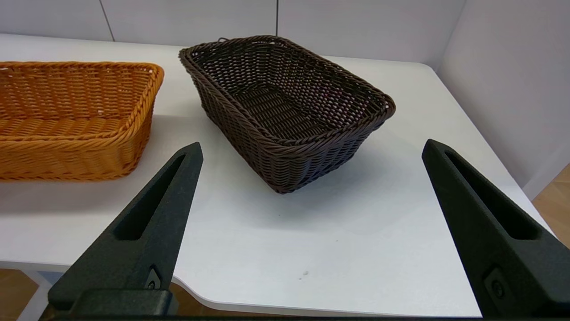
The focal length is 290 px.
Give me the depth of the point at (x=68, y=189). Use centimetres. 34.2 centimetres.
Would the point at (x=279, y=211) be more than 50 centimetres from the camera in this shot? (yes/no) No.
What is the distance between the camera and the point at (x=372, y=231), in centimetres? 31.5 centimetres.
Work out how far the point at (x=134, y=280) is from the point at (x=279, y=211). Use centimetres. 26.7 centimetres.
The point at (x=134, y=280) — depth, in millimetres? 68 millimetres.
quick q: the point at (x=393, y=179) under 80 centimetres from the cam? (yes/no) Yes.
